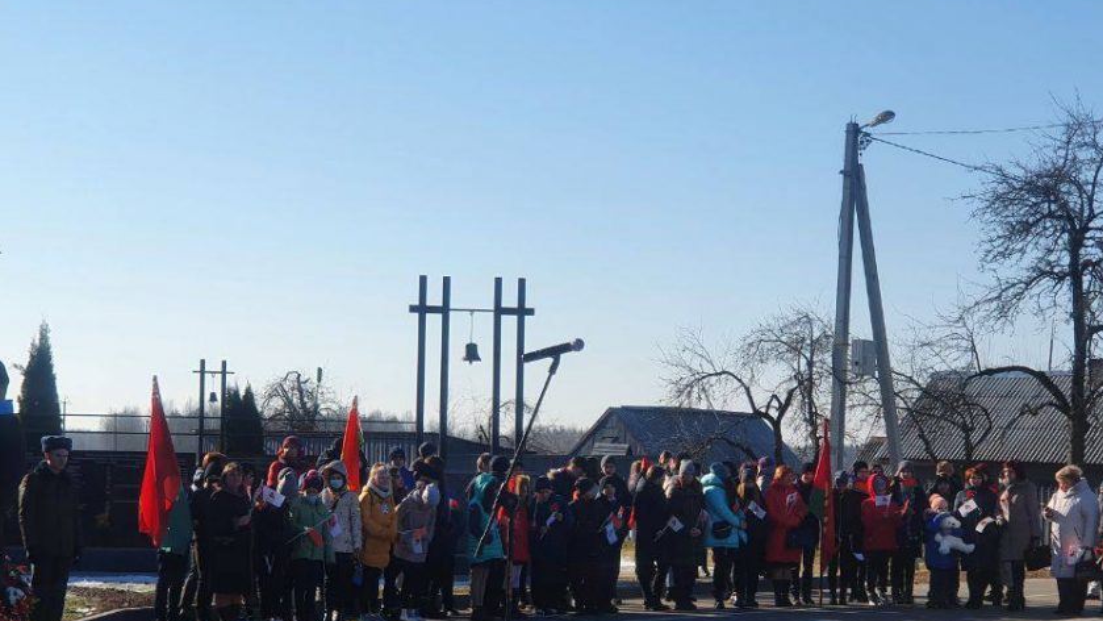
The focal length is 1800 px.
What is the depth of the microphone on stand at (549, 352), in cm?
891.8
